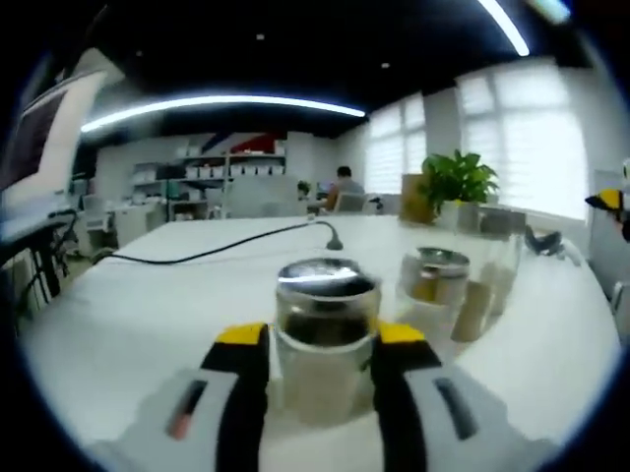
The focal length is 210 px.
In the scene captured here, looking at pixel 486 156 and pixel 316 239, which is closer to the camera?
pixel 316 239

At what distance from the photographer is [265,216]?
131.1 centimetres

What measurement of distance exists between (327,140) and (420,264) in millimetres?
5925

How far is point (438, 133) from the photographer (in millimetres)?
2384

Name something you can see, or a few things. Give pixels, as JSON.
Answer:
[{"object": "clear seasoning bottle", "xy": [325, 339]}, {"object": "white table", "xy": [148, 315]}]

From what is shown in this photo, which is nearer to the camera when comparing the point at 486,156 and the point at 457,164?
the point at 457,164

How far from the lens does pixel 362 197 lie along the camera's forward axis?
259.8cm

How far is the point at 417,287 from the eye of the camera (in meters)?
0.101

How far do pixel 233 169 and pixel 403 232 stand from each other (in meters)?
4.768

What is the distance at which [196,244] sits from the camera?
0.442 meters

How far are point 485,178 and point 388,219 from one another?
0.564m

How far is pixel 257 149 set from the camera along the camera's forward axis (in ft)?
15.433

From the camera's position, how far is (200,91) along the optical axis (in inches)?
99.50

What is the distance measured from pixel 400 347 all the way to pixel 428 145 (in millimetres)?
3310

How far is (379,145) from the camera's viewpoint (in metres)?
3.758

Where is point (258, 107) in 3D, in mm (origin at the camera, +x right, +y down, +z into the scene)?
(-1442, -2922, 3964)

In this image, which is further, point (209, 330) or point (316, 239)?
point (316, 239)

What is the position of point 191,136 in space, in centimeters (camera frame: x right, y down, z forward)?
(-325.7, -245.8, 400.4)
